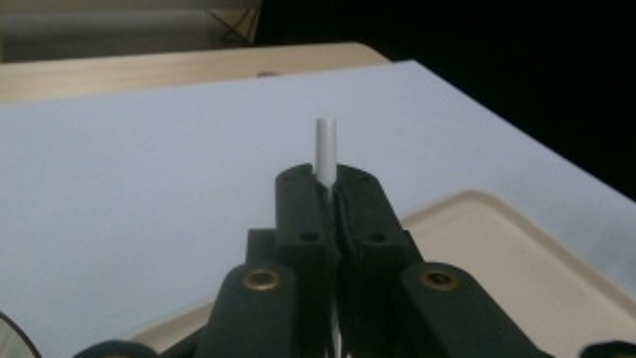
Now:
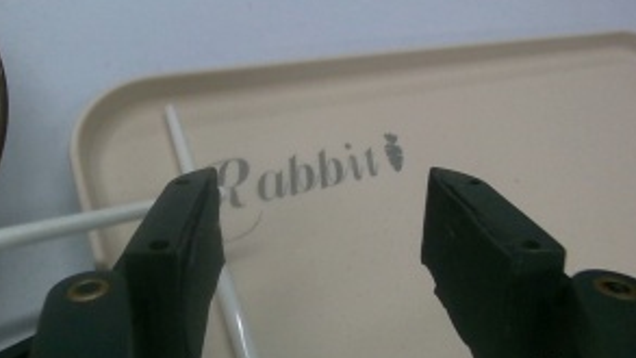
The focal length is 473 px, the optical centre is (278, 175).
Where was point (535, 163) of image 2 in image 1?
hidden
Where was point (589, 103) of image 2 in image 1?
[452, 255]
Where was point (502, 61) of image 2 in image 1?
hidden
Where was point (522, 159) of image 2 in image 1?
hidden
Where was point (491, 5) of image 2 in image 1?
hidden
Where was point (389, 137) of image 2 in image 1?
hidden
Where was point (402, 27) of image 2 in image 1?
hidden
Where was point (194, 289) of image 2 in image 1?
on the gripper
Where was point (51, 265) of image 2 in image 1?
out of view
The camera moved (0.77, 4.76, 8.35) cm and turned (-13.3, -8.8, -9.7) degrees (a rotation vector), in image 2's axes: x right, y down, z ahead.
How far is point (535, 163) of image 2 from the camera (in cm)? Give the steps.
Match in image 1: hidden, so can't triangulate
Estimated depth ~ 22.6 cm
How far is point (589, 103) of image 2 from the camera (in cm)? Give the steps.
Match in image 1: (452, 255)
Lens distortion: small
With the camera's turn undone = (452, 255) rotated by (13.3, 8.8, 9.7) degrees = (528, 182)
Parallax in y = 182 - 103 = 79 px
Pixels from centre = 182 - 175 = 7 px
Depth = (focal length * move down - pixels from centre * move ahead) / parallax = (473 * 4.76 - 7 * 8.35) / 79 = (2251.48 - 58.45) / 79 = 2193.03 / 79 = 27.8 cm
